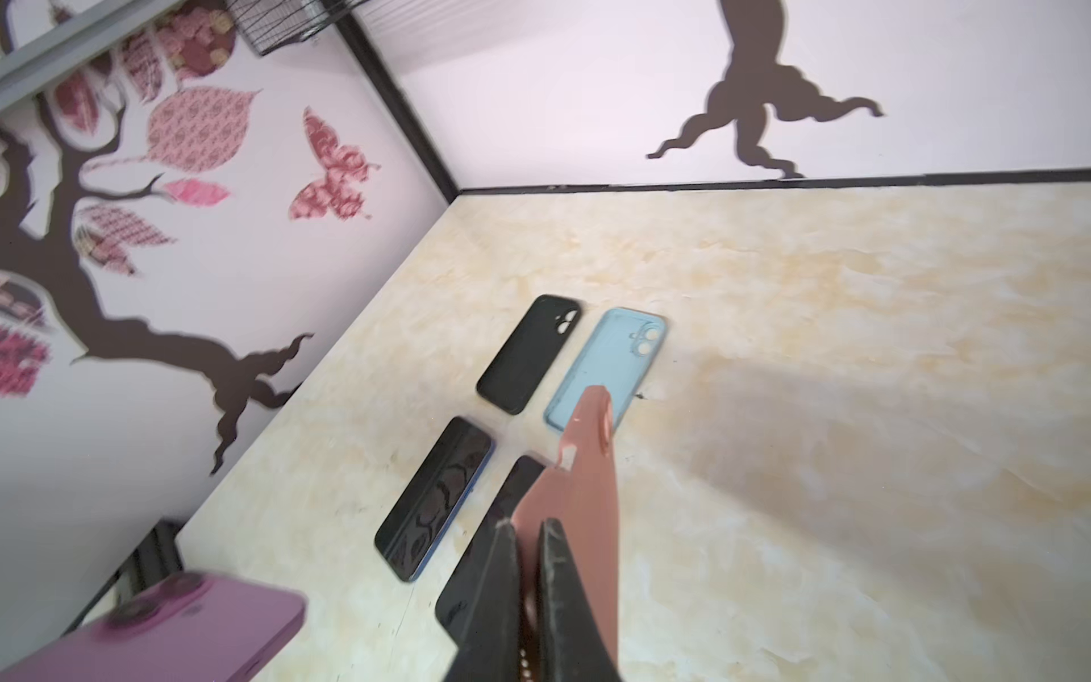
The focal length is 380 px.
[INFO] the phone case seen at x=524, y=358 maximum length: 152 millimeters
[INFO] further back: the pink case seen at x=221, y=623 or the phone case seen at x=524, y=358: the phone case
